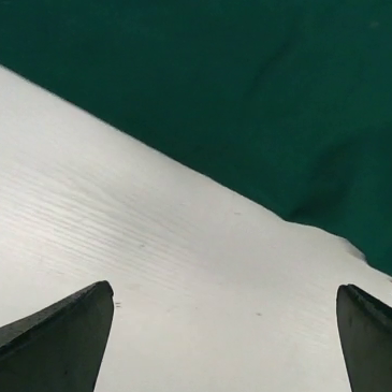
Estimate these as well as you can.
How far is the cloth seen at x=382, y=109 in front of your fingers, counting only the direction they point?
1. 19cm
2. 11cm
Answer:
1. 19cm
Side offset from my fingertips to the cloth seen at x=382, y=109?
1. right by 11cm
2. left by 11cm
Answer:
1. right by 11cm
